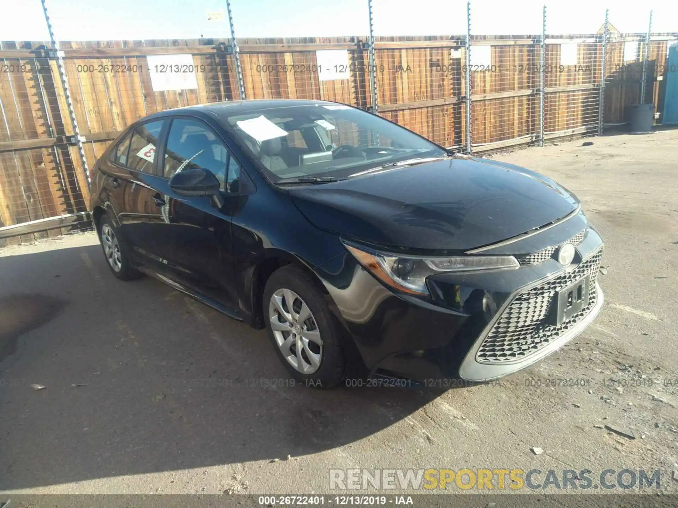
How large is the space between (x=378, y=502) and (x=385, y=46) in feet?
31.2

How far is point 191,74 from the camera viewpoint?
838 cm

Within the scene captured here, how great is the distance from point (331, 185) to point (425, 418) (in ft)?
4.72

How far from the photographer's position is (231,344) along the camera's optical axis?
3887 mm

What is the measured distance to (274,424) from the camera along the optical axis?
9.52 feet

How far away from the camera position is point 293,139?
3729 millimetres

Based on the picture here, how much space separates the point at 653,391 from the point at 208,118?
10.8 feet

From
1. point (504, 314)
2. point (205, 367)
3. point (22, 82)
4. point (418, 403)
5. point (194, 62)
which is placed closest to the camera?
point (504, 314)

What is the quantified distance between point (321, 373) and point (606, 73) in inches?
604

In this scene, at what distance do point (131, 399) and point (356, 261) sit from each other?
1757 mm

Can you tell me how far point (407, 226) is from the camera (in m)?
2.61

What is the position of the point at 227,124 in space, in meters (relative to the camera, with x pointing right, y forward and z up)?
(-0.77, 3.62, 0.90)

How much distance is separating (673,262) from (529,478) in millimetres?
3360

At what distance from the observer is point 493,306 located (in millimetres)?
2436

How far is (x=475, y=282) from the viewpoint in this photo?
8.03ft

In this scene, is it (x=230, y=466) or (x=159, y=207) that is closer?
(x=230, y=466)

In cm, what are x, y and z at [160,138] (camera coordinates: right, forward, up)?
(-146, 431, 95)

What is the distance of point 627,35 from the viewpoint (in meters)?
15.2

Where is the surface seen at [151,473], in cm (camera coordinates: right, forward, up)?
(-93, 259, -109)

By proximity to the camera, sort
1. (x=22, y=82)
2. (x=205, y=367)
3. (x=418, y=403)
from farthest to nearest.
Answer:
(x=22, y=82) → (x=205, y=367) → (x=418, y=403)

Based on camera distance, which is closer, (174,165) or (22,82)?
(174,165)

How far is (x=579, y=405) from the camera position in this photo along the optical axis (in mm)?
2836
